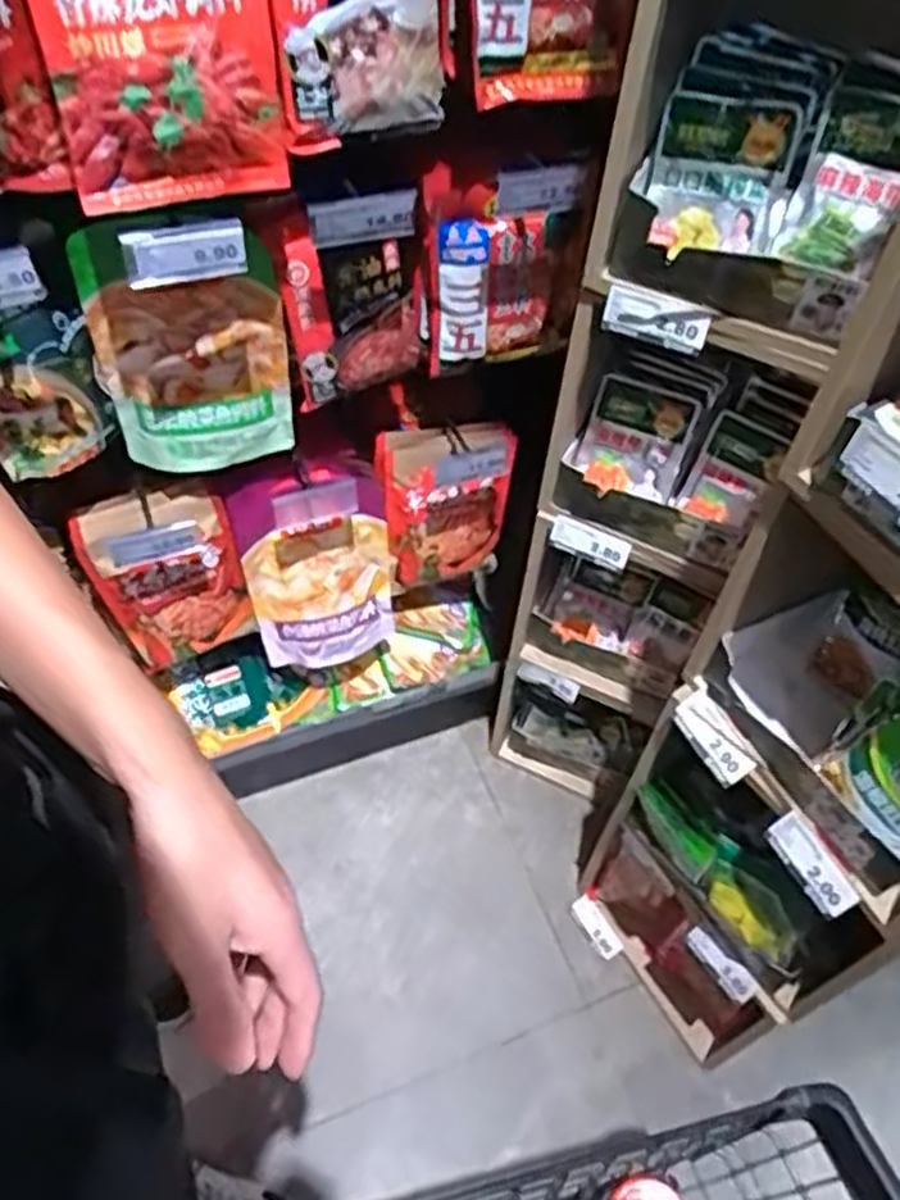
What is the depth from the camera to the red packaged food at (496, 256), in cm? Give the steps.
Edge pixels: (440, 163), (448, 370)
Real span across the view ≈ 22.4 cm
Span in the image = √((448 − 440)² + (370 − 163)²) = 207 px
Focal length ≈ 910 px
Depth = focal length × real span / span in the image = 910 × 22.4 / 207 = 98.5 cm
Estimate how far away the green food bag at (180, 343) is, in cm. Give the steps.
Edge pixels: (180, 216), (180, 473)
Real span across the view ≈ 26.0 cm
Span in the image = 473 − 216 = 257 px
Depth = focal length × real span / span in the image = 910 × 26.0 / 257 = 92.1 cm
